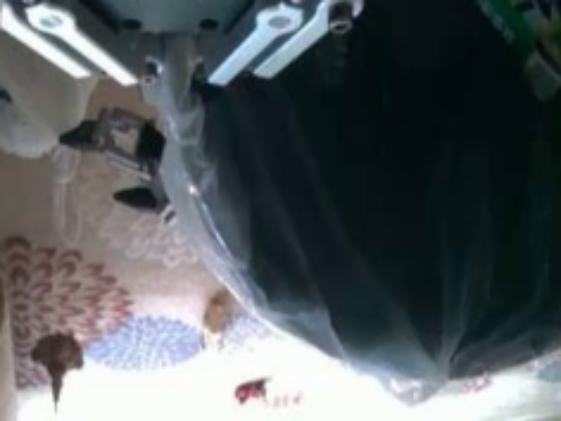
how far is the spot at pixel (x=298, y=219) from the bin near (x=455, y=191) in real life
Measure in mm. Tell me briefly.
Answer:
About 70 millimeters apart.
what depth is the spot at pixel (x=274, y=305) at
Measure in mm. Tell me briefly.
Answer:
Approximately 213 millimeters.
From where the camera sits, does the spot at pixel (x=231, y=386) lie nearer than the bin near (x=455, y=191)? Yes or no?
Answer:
No
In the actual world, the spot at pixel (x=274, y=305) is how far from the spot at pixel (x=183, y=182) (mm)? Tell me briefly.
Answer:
About 52 millimeters apart.
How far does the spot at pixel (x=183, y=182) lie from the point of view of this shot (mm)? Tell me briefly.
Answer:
About 199 millimeters.
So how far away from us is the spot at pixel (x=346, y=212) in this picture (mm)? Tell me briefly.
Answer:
Somewhere near 222 millimeters.
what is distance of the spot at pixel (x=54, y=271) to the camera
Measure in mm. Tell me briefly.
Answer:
Maybe 1127 millimeters.
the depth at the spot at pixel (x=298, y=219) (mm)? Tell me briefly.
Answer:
About 217 millimeters from the camera.
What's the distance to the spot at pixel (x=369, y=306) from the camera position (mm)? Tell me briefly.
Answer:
Depth: 218 millimeters.
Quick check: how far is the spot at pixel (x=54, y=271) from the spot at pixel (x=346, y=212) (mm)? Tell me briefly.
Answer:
About 1056 millimeters.
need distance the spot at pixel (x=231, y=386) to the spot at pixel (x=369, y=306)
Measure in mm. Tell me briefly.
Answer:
Around 1767 millimeters, point to point.
